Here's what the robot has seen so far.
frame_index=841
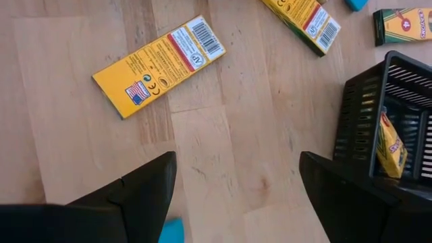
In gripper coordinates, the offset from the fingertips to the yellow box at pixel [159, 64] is 56 mm to the left, 38 mm up and 75 mm forward.
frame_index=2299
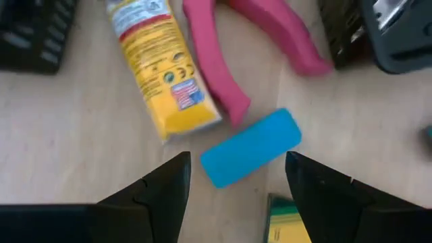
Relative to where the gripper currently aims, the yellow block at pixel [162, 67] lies 40 mm to the left and 42 mm up.
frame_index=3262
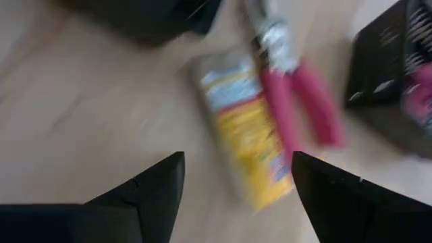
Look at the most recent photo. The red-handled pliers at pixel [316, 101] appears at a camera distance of 164 mm.
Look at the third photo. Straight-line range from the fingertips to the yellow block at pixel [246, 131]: 22 mm.
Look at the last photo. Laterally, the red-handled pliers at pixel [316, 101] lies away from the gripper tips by 62 mm to the right.
